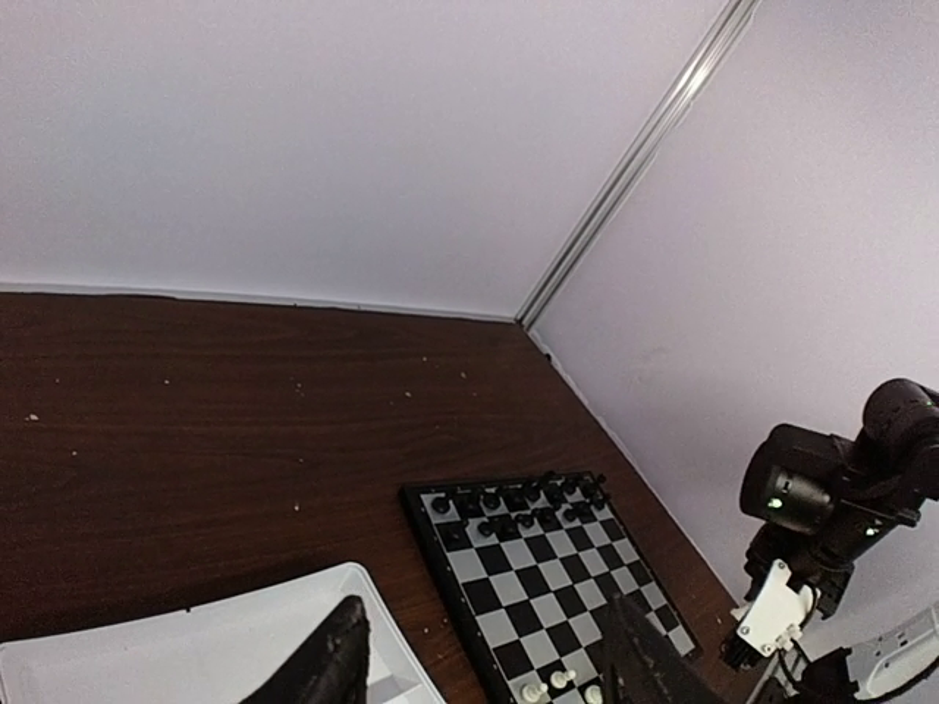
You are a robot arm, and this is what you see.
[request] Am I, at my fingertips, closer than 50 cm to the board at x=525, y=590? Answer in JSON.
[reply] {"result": true}
